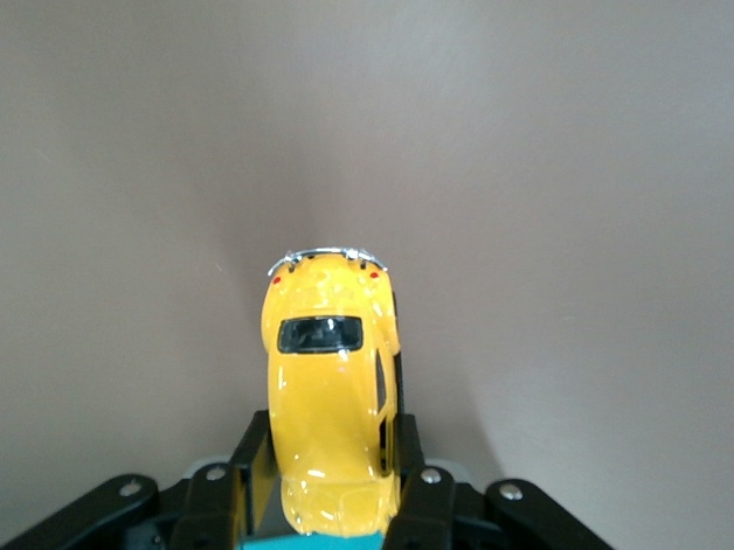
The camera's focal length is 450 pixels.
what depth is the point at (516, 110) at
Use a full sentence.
Measured from the camera, the point at (516, 110) is 24.8 centimetres away.
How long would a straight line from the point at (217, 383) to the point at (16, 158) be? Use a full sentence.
The Euclidean distance from the point at (217, 383) to the point at (16, 158) measures 17.3 centimetres.
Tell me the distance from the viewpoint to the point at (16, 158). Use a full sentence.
From where the picture was taken, the point at (16, 158) is about 25.6 centimetres away.
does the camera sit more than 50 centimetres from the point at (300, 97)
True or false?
false
